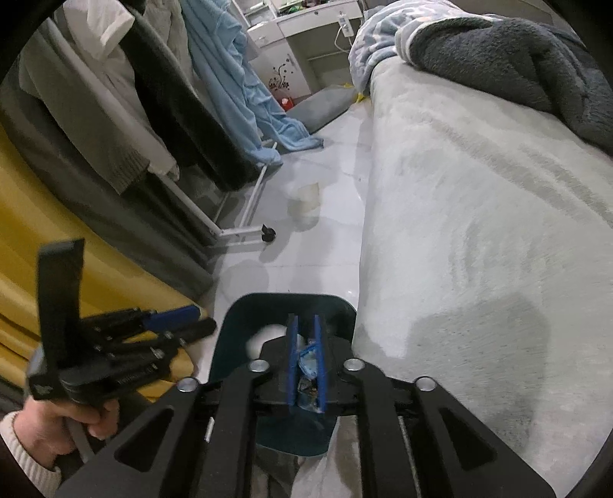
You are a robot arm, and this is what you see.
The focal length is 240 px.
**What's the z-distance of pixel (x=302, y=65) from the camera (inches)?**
44.6 inches

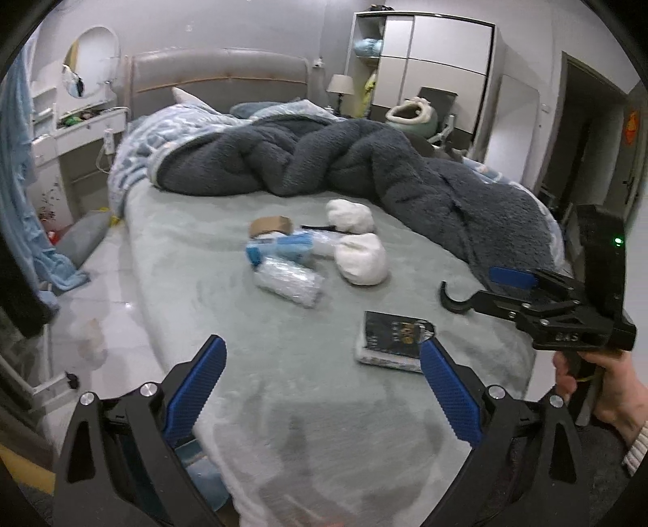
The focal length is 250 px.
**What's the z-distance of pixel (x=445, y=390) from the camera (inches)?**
3.2 inches

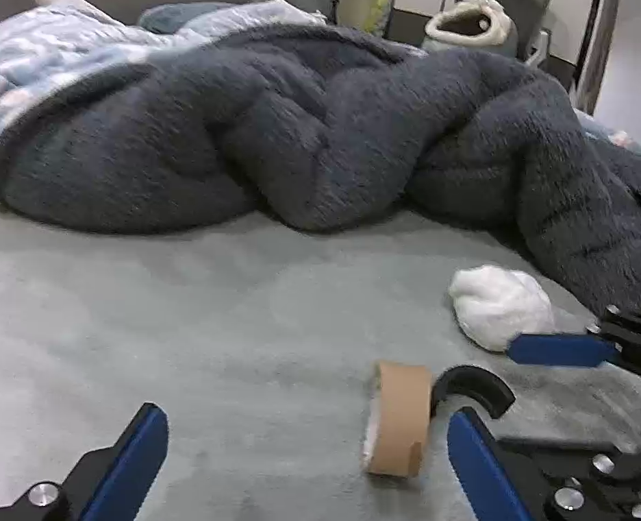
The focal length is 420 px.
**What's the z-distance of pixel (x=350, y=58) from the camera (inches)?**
17.7 inches

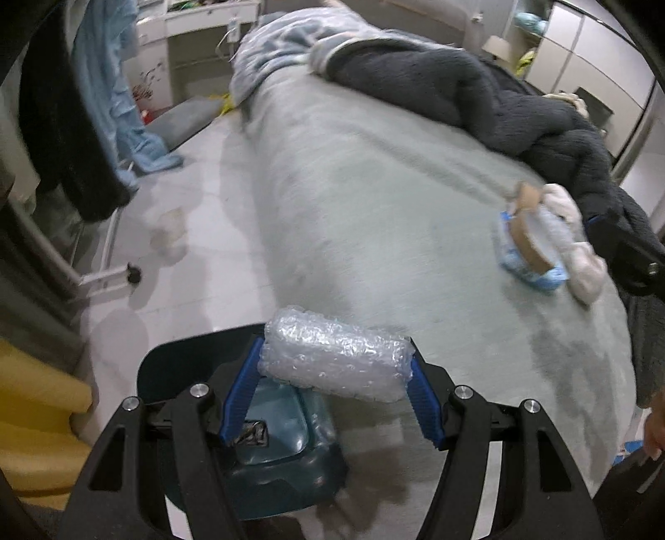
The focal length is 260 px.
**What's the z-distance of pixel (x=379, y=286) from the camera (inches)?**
6.8 inches

